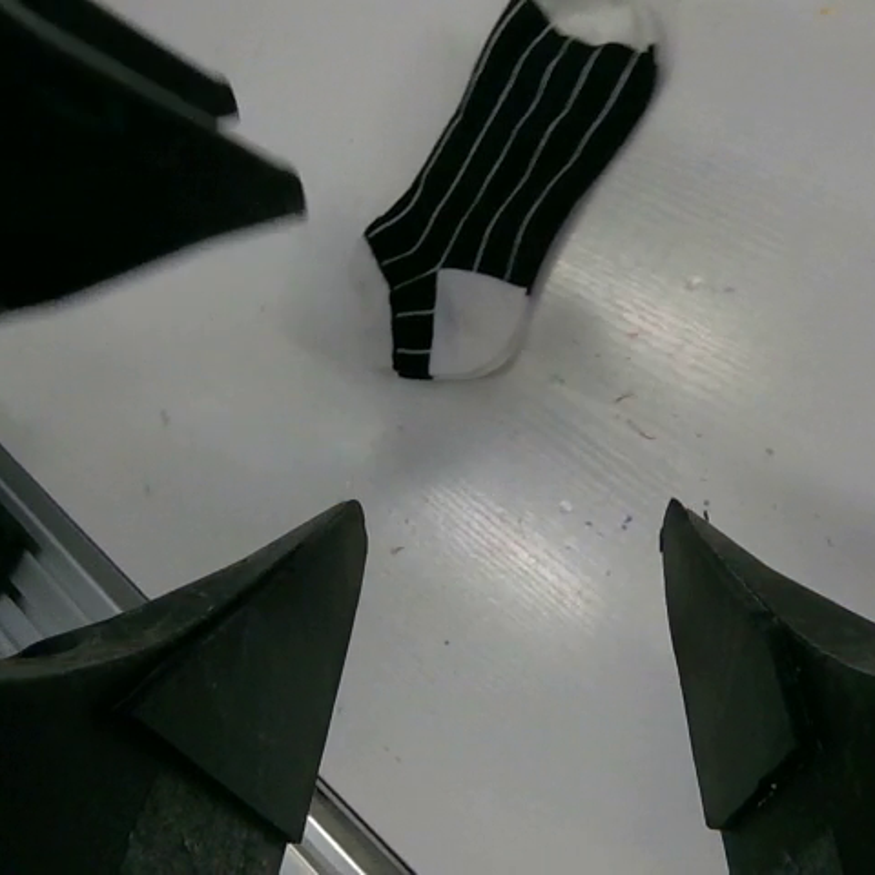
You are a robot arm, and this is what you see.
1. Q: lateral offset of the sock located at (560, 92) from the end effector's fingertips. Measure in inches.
right: 0.6
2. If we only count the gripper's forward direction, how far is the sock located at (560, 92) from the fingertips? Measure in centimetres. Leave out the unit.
23.8
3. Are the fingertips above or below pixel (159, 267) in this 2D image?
below
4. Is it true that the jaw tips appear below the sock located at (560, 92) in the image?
yes
